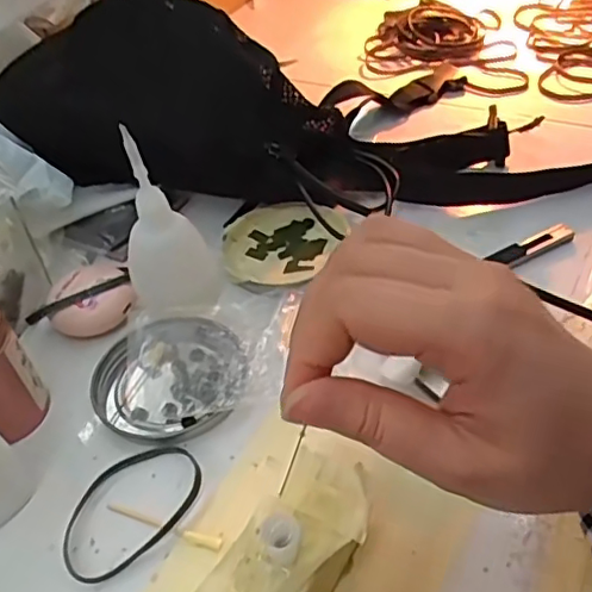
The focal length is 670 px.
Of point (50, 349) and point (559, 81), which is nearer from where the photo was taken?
point (50, 349)

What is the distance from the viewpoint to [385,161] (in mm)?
435

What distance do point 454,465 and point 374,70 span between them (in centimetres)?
45.9

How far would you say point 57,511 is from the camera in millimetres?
310

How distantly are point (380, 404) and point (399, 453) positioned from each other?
0.053 feet

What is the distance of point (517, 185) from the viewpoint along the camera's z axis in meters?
0.42

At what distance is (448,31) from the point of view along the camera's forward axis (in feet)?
1.96

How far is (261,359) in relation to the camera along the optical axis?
1.131 ft

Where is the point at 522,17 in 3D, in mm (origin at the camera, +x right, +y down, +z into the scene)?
(215, -264, 630)

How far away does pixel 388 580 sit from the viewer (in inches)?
10.53

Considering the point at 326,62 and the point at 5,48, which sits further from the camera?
the point at 326,62

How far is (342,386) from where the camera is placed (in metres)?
0.20

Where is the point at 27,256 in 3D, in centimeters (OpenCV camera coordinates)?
(-15.8, -2.3, 40.4)

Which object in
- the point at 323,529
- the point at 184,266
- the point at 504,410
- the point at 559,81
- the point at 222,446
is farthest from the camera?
the point at 559,81

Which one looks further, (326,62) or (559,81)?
(326,62)

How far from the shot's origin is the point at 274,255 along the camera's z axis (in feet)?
1.39

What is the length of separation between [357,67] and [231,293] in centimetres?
30.5

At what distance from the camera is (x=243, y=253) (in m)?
0.42

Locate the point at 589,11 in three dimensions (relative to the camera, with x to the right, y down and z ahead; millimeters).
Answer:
(267, -259, 603)

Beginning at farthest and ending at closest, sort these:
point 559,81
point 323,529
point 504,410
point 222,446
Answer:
point 559,81
point 222,446
point 323,529
point 504,410

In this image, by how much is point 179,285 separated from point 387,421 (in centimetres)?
19.5

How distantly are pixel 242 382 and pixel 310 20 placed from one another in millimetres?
475

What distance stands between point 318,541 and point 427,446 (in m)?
0.08
